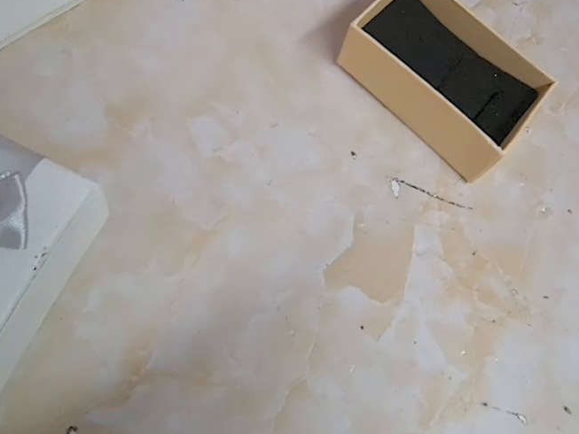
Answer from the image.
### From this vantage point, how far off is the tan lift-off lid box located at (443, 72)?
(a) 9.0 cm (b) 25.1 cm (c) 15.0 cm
(b)

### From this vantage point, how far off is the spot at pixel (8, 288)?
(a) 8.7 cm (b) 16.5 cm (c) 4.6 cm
(b)

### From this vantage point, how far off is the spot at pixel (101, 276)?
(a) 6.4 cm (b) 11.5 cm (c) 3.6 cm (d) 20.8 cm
(d)

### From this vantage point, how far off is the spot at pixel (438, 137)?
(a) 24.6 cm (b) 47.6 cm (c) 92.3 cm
(a)

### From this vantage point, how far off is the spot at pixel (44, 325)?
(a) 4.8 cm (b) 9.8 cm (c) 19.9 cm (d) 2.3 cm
(c)

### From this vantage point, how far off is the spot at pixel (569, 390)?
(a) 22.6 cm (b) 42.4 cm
(a)

